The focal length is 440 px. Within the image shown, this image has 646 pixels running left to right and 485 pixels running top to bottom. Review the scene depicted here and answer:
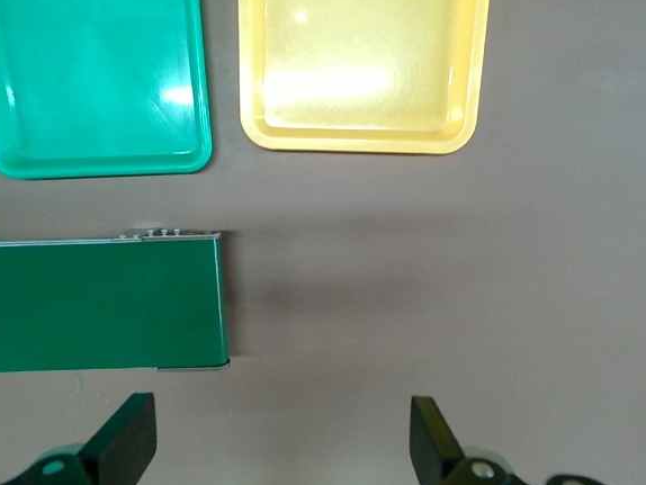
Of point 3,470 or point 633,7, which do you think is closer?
point 633,7

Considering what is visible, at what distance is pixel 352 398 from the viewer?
0.59 meters

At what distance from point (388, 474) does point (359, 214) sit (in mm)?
379

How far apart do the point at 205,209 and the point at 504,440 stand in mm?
519

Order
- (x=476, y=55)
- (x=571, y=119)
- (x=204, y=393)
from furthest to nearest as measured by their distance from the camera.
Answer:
(x=204, y=393) → (x=571, y=119) → (x=476, y=55)

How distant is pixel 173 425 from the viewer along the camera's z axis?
1.926 feet

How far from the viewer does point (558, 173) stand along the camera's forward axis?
53.4 cm

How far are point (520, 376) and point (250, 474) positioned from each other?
0.40 metres

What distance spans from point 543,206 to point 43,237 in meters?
0.62

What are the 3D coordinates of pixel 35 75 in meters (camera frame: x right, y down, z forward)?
(-0.326, -0.189, 0.486)

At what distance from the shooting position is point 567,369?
59.2cm

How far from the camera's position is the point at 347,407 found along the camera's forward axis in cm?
59.1

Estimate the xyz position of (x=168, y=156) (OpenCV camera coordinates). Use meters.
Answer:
(-0.182, -0.100, 0.508)

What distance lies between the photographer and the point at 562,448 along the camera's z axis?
2.029 feet

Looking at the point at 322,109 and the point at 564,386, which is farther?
the point at 564,386

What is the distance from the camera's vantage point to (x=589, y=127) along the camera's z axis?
0.52m

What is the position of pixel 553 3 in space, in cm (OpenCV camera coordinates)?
(25.8, -26.8, 49.2)

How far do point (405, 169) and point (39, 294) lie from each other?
1.440ft

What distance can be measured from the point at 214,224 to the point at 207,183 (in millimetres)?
50

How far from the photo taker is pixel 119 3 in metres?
0.47

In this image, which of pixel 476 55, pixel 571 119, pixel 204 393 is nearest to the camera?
pixel 476 55

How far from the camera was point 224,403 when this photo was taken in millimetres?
583
